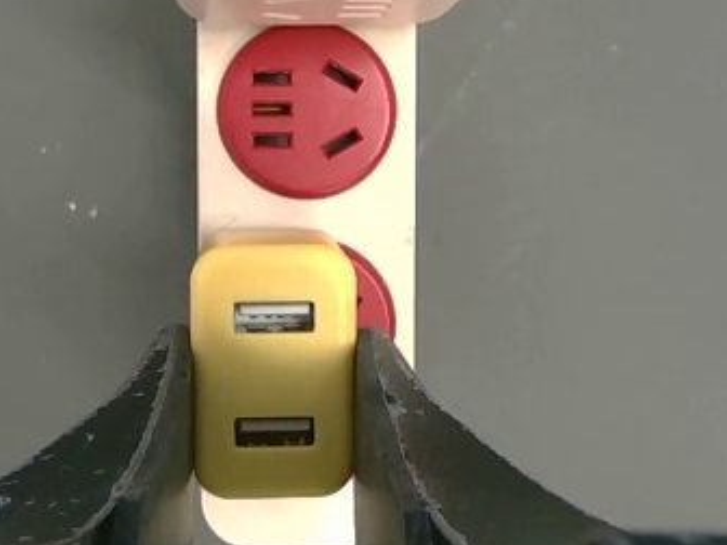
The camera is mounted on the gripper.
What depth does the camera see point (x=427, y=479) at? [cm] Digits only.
8.6

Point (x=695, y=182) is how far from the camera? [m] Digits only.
0.215

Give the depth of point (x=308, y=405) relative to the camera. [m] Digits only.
0.134

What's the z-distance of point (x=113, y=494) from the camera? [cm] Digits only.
7.8

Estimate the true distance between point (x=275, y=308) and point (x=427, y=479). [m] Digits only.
0.054

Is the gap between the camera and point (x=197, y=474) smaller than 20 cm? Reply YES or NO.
YES

